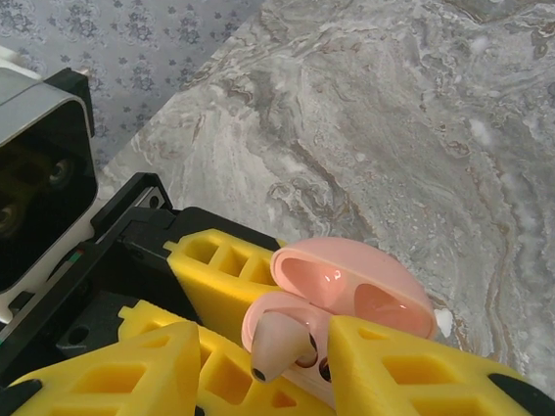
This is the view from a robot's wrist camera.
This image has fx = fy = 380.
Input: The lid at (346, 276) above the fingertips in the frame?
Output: yes
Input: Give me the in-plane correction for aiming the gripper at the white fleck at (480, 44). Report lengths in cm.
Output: 23.1 centimetres to the right, 3.6 centimetres up
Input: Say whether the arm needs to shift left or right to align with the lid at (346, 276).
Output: right
